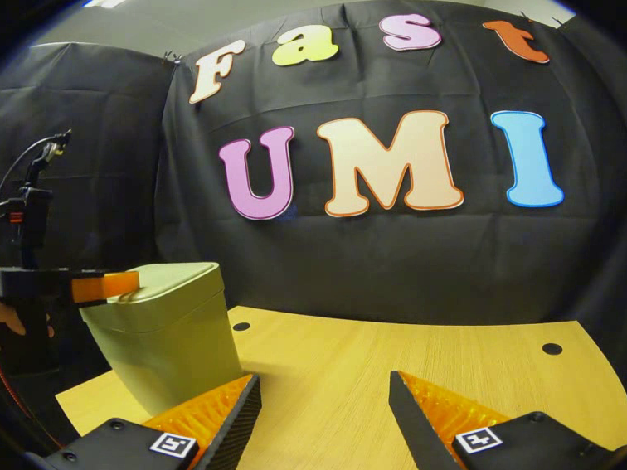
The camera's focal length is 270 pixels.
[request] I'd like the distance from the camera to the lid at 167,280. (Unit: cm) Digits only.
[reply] 32.6
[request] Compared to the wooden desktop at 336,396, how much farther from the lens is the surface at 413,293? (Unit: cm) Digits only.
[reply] 27.6
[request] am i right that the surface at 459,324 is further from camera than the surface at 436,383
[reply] Yes
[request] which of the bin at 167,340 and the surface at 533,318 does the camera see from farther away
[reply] surface at 533,318
